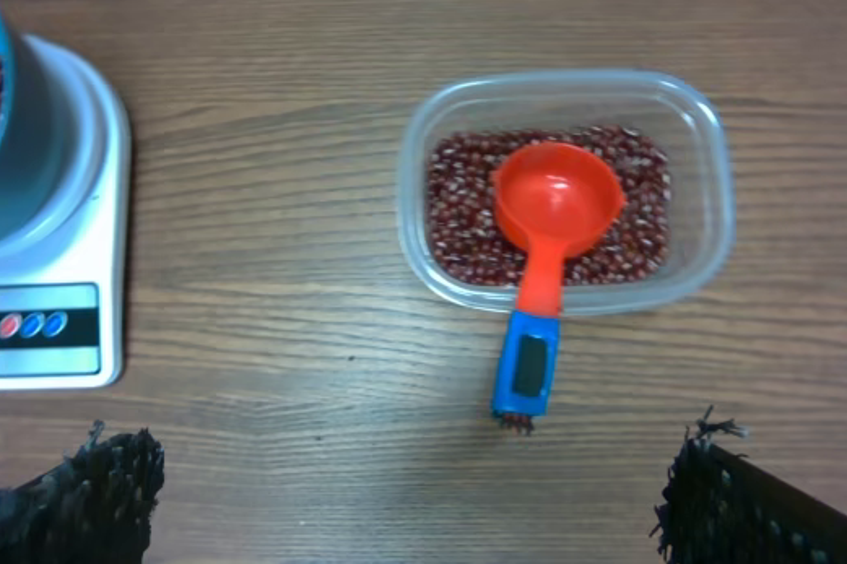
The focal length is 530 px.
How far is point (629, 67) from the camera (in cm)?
33.9
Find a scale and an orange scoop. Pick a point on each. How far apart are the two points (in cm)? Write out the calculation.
Scale: pixel (13, 308), depth ≈ 31.5 cm
Orange scoop: pixel (560, 192), depth ≈ 30.0 cm
Gap in the image plane ≈ 33.1 cm
Depth gap = 31.5 - 30.0 = 1.5 cm
Total distance = √(gap in the image plane² + depth gap²) = √(33.1² + 1.5²) = 33.1 cm
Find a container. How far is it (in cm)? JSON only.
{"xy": [560, 99], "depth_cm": 27.5}
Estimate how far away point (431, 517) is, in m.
0.304
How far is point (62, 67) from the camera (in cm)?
31.5
